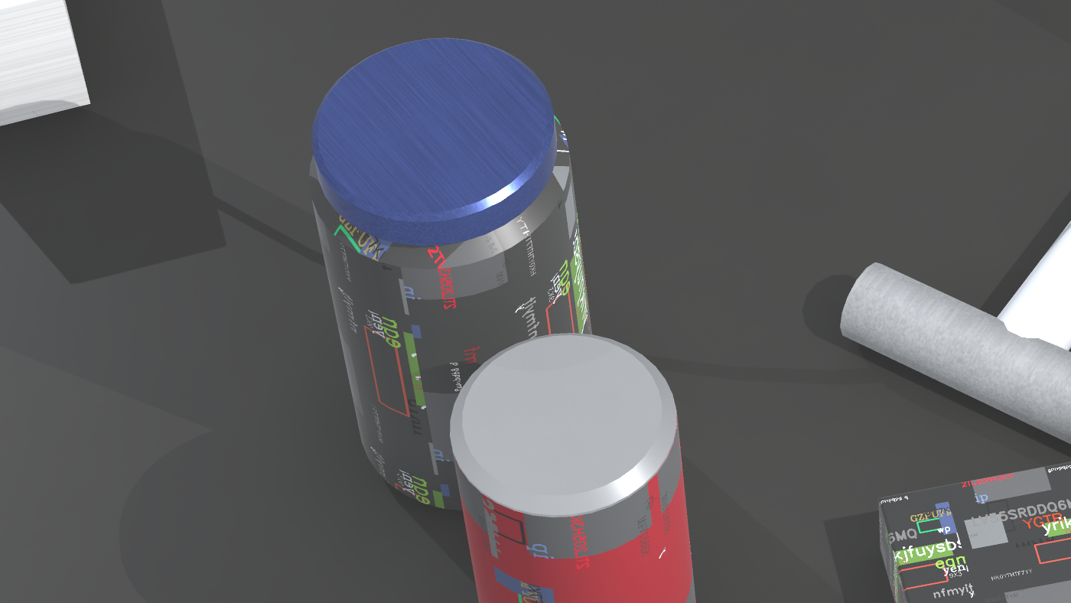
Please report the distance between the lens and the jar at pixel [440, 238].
116.1 cm
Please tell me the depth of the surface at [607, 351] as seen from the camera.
115.1 cm
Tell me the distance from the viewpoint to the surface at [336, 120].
118.0 cm
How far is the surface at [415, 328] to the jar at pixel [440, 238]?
4.1 cm
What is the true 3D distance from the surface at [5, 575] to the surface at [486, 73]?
23.7 cm
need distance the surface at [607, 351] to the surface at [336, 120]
11.0 cm
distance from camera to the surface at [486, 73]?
118.7 cm
